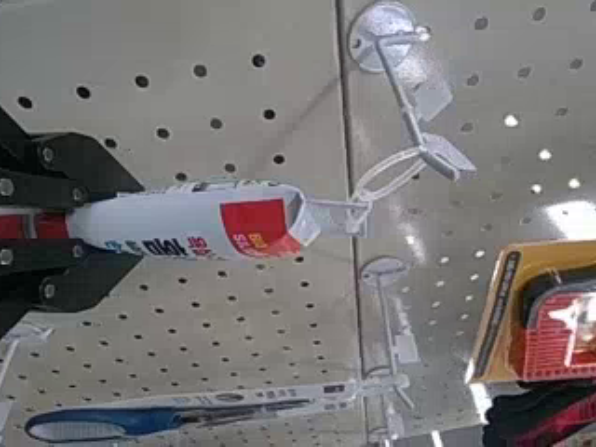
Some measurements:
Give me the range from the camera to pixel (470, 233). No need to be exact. The photo places pixel (470, 233) at a depth of 30 cm.
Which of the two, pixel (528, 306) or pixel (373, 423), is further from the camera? Measured from the camera, the farther of pixel (528, 306) and pixel (373, 423) is pixel (373, 423).
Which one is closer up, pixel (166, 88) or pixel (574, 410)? Pixel (166, 88) and pixel (574, 410) differ in depth, and the closer of them is pixel (166, 88).
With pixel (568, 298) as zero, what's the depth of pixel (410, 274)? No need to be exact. Compared with pixel (568, 298), pixel (410, 274) is farther from the lens by 10 cm.
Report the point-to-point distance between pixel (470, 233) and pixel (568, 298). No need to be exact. A string stretched from pixel (470, 233) to pixel (568, 298) would measure 8 cm.
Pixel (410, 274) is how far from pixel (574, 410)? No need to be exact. distance from pixel (574, 410) to pixel (410, 274) is roughly 23 cm
